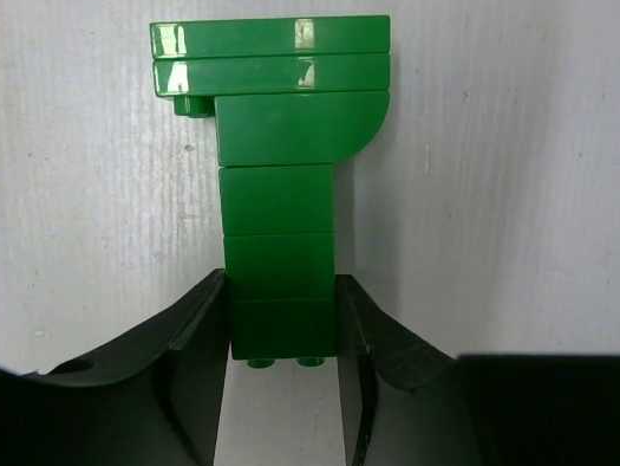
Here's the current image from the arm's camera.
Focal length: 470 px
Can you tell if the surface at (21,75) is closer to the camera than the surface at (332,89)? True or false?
False.
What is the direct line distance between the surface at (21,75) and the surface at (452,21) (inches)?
Best guess: 5.8 inches.
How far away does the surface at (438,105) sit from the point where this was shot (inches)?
I'd estimate 6.3 inches.
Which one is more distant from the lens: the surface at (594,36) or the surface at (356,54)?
The surface at (594,36) is the farther one.
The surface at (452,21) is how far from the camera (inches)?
6.1 inches.
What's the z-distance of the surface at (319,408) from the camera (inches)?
Its depth is about 7.1 inches.
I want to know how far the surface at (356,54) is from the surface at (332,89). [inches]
0.4 inches or so.
